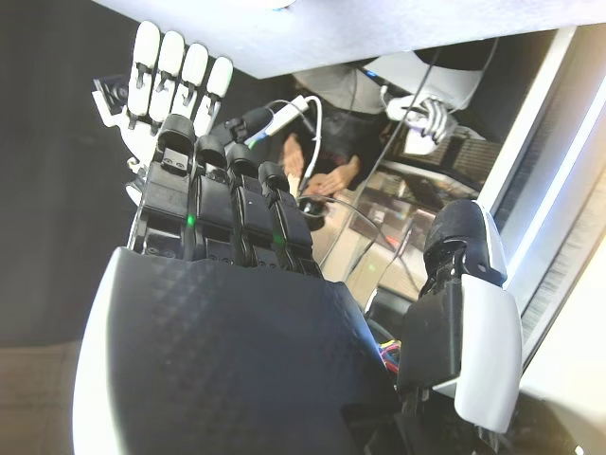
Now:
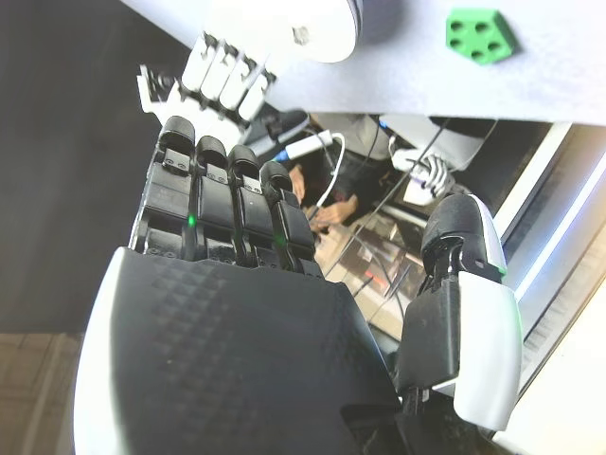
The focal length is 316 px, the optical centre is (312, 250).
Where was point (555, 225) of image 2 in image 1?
[564, 153]
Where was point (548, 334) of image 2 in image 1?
[566, 271]
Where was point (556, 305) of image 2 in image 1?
[572, 240]
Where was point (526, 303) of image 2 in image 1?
[540, 243]
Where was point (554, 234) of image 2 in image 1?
[564, 164]
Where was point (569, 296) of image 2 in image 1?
[586, 228]
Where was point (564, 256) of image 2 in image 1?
[577, 186]
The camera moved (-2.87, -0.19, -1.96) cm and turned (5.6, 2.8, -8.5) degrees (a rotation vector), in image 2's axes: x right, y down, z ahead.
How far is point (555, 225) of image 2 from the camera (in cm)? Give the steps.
Match in image 1: (564, 153)
Lens distortion: too large to triangulate
Estimated depth ≈ 45.7 cm
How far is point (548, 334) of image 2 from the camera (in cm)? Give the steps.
Match in image 1: (566, 271)
Lens distortion: too large to triangulate
Estimated depth ≈ 41.9 cm
